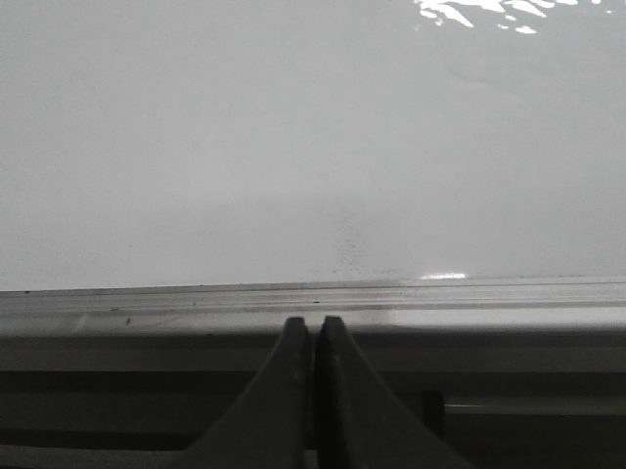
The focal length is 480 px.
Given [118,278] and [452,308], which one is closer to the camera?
[452,308]

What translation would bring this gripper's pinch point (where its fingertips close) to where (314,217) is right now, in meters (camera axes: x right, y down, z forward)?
(0.001, -0.032, 0.087)

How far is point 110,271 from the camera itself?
0.703 feet

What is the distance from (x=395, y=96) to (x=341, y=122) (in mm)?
25

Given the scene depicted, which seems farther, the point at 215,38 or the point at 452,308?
the point at 215,38

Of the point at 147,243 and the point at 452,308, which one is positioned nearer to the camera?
the point at 452,308

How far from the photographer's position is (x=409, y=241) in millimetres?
196

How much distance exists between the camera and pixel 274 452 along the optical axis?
0.062m

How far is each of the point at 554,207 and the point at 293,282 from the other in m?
0.107

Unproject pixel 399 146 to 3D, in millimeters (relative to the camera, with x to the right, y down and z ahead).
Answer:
(36, -29, 200)

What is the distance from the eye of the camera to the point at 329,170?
0.204 meters

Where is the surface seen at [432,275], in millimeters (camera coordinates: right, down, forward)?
(48, 24, 194)

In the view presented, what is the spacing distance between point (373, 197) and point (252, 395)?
13.2cm

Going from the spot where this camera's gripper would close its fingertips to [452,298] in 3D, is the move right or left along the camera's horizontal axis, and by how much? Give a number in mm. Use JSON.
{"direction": "right", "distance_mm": 55}

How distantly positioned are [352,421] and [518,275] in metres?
0.138

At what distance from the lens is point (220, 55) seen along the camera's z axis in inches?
8.56

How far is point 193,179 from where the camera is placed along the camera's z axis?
8.41 inches

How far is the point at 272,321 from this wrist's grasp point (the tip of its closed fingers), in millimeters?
79

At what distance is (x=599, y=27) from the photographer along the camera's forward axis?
0.191 meters

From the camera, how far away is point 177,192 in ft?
0.702

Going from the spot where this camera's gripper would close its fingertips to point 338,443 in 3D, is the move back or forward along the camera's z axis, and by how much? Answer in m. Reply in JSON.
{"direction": "back", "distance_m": 0.045}

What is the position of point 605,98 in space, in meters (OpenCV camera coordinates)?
(0.113, -0.045, 0.189)

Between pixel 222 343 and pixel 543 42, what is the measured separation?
0.176 metres

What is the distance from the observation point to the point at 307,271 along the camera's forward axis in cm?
20.2

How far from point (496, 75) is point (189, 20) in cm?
13.7
